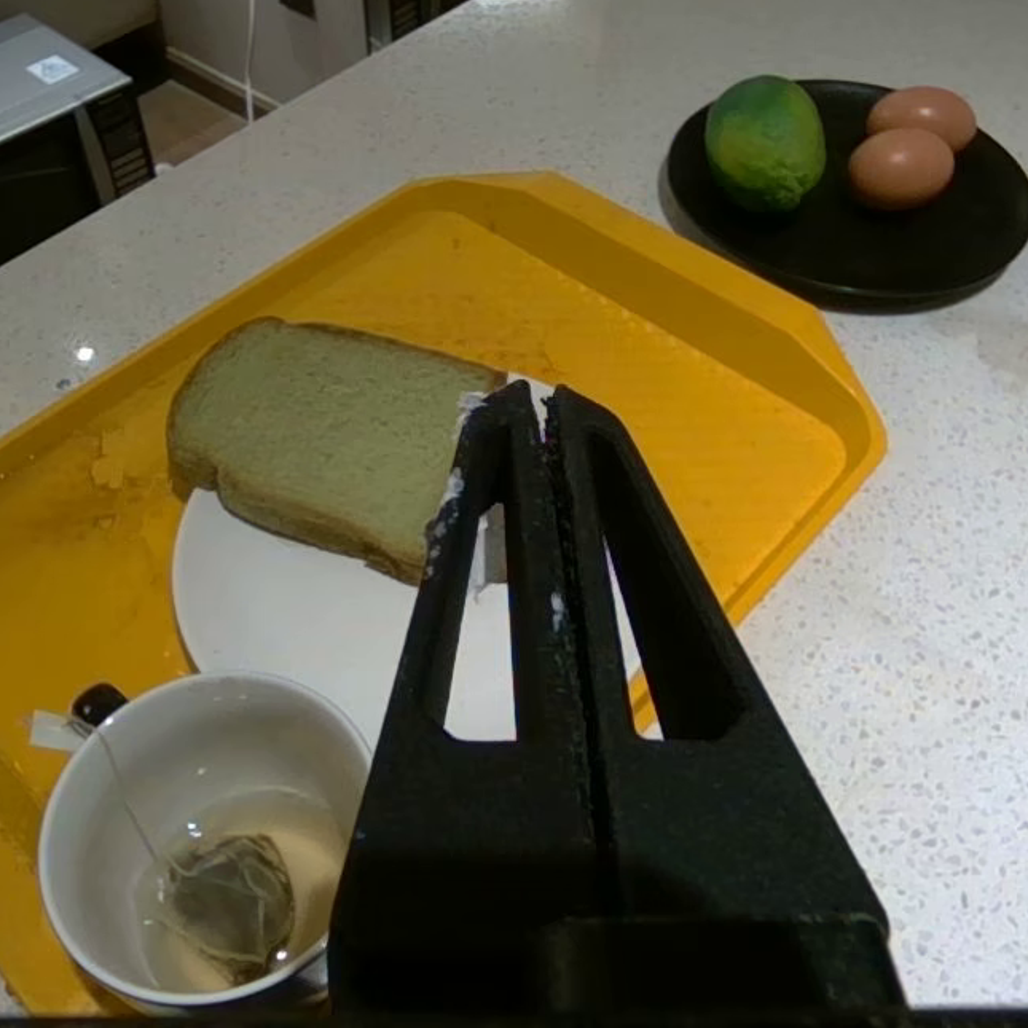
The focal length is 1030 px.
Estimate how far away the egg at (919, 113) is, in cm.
57.6
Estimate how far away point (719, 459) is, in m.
0.481
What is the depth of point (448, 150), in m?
0.643
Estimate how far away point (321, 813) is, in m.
0.346
